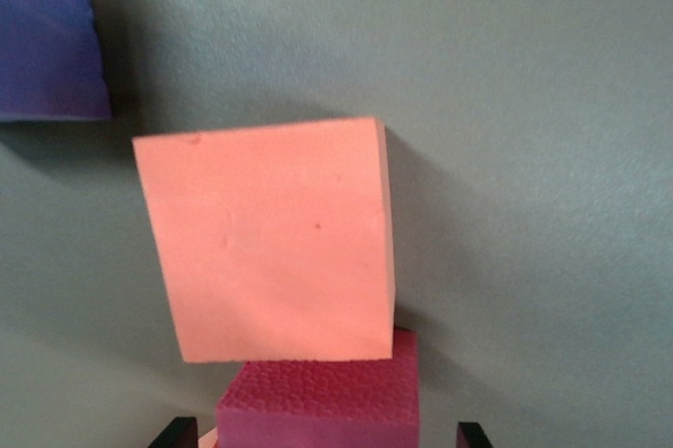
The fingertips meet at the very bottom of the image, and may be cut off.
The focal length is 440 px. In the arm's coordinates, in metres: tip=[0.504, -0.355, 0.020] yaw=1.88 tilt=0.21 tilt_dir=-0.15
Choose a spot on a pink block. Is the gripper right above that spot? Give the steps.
Pink block: pixel (318, 437)
Going straight down, the gripper lands at: (327, 443)
Offset right in the picture: about 0.005 m (as if seen from straight overhead; perspective puts the point's pixel left of the landing spot)
Offset up in the picture: about 0.033 m
Picture right, in the arm's axes = (cos(yaw), sin(yaw)) = (cos(1.88), sin(1.88)) = (-0.304, 0.953)
Picture up, in the arm's axes = (-sin(yaw), cos(yaw)) = (-0.953, -0.304)
Move = offset right * picture right + offset up * picture up = 0.005 * (-0.304, 0.953) + 0.033 * (-0.953, -0.304) = (-0.033, -0.005) m
Target = tip + move = (0.504, -0.355) + (-0.033, -0.005) = (0.471, -0.360) m
Length of the move = sqrt((-0.033)^2 + (-0.005)^2) = 0.033 m
Lined up (within 0.02 m)? 0.033 >= 0.02, so no
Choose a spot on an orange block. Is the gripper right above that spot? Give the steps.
Orange block: pixel (272, 221)
Going straight down, the gripper lands at: (327, 443)
Offset right in the picture: about -0.004 m
Offset up in the picture: about 0.088 m
Picture right, in the arm's axes = (cos(yaw), sin(yaw)) = (cos(1.88), sin(1.88)) = (-0.304, 0.953)
Picture up, in the arm's axes = (-sin(yaw), cos(yaw)) = (-0.953, -0.304)
Move = offset right * picture right + offset up * picture up = -0.004 * (-0.304, 0.953) + 0.088 * (-0.953, -0.304) = (-0.083, -0.031) m
Target = tip + move = (0.504, -0.355) + (-0.083, -0.031) = (0.421, -0.386) m
Length of the move = sqrt((-0.083)^2 + (-0.031)^2) = 0.089 m
Lined up (within 0.02 m)? 0.089 >= 0.02, so no
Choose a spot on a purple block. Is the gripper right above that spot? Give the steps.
Purple block: pixel (45, 61)
Going straight down, the gripper lands at: (327, 443)
Offset right in the picture: about -0.079 m
Offset up in the picture: about 0.133 m
Picture right, in the arm's axes = (cos(yaw), sin(yaw)) = (cos(1.88), sin(1.88)) = (-0.304, 0.953)
Picture up, in the arm's axes = (-sin(yaw), cos(yaw)) = (-0.953, -0.304)
Move = offset right * picture right + offset up * picture up = -0.079 * (-0.304, 0.953) + 0.133 * (-0.953, -0.304) = (-0.103, -0.116) m
Target = tip + move = (0.504, -0.355) + (-0.103, -0.116) = (0.401, -0.471) m
Length of the move = sqrt((-0.103)^2 + (-0.116)^2) = 0.155 m
Lined up (within 0.02 m)? 0.155 >= 0.02, so no
